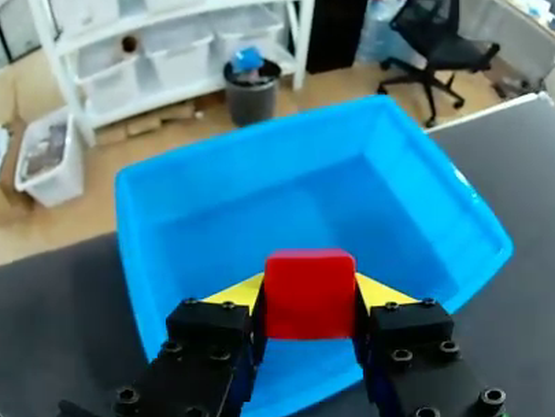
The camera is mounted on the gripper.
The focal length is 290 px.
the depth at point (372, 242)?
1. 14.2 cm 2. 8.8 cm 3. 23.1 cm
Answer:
3. 23.1 cm
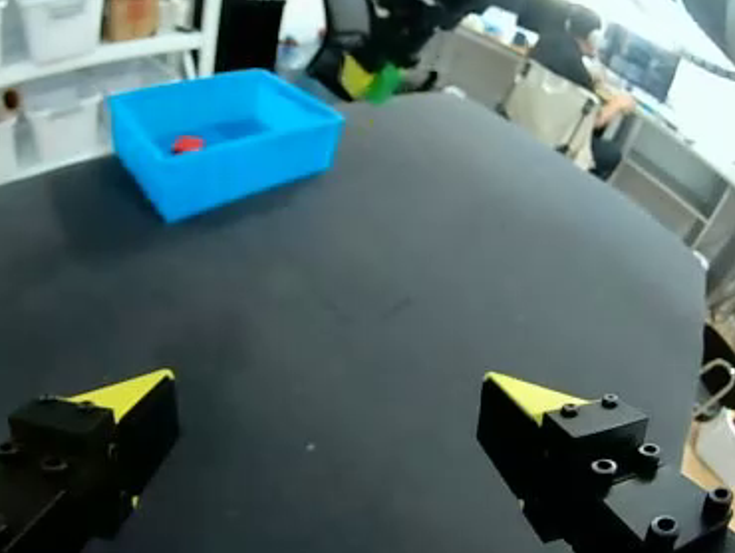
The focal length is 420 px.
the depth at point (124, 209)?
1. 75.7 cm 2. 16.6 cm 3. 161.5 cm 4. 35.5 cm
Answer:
4. 35.5 cm
